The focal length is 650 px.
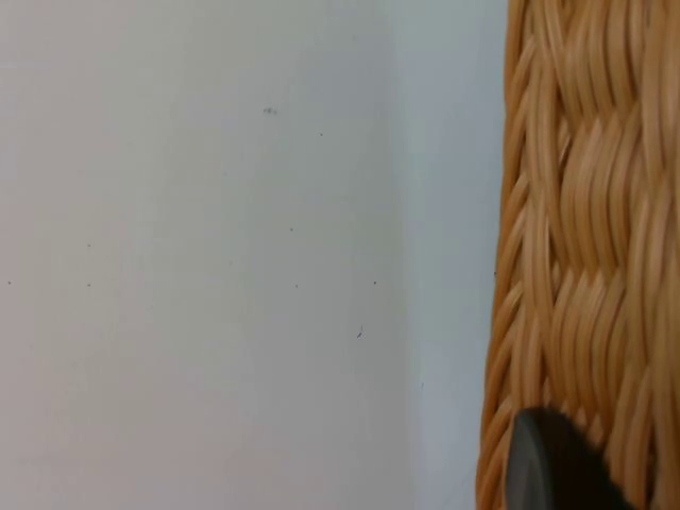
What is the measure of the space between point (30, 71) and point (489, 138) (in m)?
0.238

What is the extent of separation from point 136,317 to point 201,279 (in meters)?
0.031

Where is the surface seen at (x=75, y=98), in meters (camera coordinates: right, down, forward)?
(-0.107, -0.067, 0.262)

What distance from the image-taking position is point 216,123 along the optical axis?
0.291m

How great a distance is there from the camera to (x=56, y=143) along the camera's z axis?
0.257 metres

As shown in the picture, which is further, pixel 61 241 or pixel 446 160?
pixel 446 160

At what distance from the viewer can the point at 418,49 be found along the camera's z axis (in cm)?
35.3

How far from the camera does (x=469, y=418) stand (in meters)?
0.356

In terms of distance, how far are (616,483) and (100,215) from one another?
0.227m

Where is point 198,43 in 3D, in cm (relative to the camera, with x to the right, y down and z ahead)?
(-6.4, -9.9, 28.9)

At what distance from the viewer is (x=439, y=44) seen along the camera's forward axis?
0.360 metres

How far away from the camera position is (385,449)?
327 millimetres

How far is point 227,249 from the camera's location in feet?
0.952

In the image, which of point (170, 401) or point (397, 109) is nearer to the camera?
point (170, 401)

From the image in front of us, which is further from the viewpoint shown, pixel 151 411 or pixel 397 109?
pixel 397 109

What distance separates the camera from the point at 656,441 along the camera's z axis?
8.7 centimetres

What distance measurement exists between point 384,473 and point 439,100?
20.0cm

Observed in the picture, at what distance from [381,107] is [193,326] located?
0.488 feet

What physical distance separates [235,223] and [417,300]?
0.107 metres

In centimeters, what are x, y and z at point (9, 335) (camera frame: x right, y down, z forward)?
(-12.5, 2.5, 24.5)

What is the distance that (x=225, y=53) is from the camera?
11.62 inches
